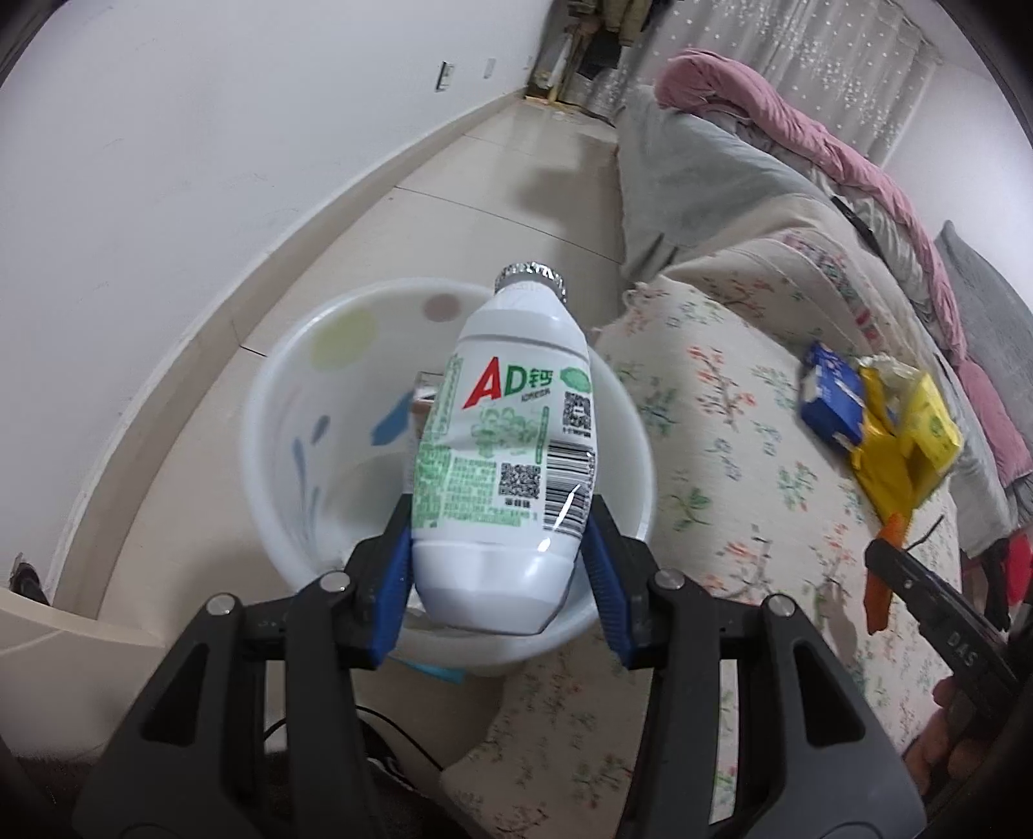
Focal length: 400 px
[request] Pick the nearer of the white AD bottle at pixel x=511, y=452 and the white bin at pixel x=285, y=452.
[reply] The white AD bottle, I think.
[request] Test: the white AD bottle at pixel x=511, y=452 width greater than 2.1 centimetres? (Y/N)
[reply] Y
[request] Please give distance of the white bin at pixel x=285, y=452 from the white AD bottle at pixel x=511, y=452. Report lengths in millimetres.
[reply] The distance is about 127 millimetres.
